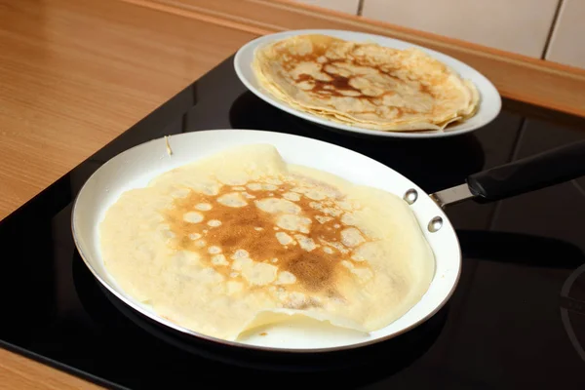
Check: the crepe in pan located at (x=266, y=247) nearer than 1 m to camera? yes
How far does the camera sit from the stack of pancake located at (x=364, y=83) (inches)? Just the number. 40.2
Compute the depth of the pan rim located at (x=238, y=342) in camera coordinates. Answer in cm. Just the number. 63.9
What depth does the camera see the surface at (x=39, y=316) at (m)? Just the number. 0.673
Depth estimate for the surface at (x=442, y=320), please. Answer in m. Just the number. 0.727
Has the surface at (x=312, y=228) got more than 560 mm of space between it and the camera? yes
